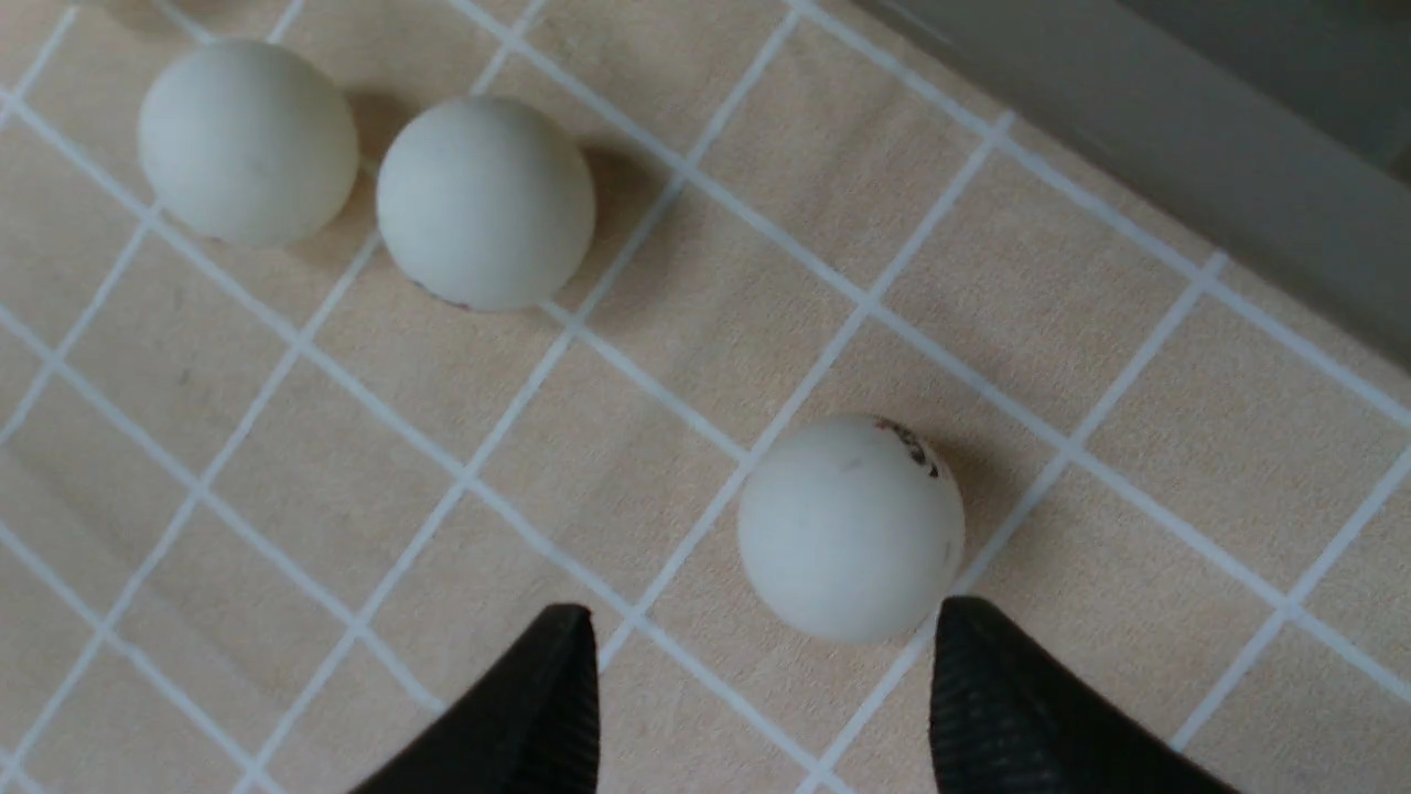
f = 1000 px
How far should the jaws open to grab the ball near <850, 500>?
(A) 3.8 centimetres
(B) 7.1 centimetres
(A)
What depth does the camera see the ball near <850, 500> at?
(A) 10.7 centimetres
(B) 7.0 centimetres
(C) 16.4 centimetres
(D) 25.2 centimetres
(C)
